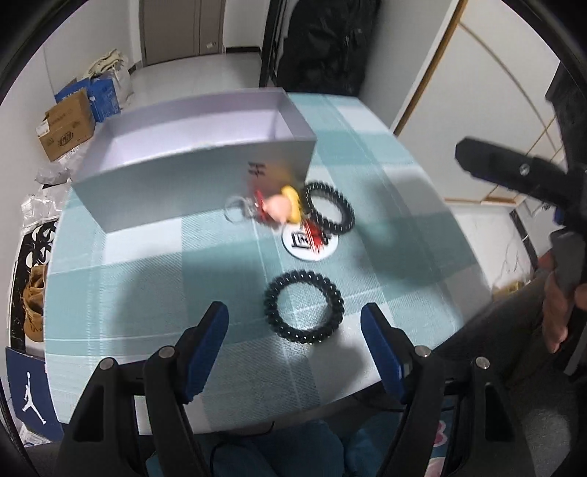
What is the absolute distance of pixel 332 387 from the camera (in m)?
0.123

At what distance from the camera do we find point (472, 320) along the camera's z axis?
16.0 centimetres

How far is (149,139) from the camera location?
17.6 cm

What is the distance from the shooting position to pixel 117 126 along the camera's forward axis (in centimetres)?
14.5

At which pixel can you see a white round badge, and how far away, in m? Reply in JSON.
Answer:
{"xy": [310, 240], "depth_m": 0.166}

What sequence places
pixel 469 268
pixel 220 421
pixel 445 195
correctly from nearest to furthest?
pixel 220 421
pixel 469 268
pixel 445 195

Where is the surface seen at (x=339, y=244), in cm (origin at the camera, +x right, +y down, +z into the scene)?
(3.7, -0.5, 17.7)

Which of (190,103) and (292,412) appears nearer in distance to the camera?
(292,412)

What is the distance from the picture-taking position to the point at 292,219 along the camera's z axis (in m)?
0.167

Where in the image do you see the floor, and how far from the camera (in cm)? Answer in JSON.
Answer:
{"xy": [183, 75], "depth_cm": 120.1}

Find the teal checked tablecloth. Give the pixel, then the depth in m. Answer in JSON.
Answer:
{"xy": [367, 154], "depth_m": 0.245}

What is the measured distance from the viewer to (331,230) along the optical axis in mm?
163

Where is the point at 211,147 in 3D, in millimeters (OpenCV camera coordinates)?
(-50, -63, 122)

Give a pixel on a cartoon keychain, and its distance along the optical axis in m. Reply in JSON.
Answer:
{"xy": [281, 207], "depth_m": 0.159}

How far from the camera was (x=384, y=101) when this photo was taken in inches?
14.95

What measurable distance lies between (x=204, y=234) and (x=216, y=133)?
0.117 meters

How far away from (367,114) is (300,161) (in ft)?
0.805

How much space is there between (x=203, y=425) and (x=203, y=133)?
0.250m

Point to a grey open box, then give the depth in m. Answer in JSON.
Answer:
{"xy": [191, 158], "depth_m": 0.123}

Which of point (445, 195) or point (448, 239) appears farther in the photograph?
point (445, 195)

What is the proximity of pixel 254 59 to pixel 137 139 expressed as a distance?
2.124m

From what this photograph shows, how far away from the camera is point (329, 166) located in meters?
0.222
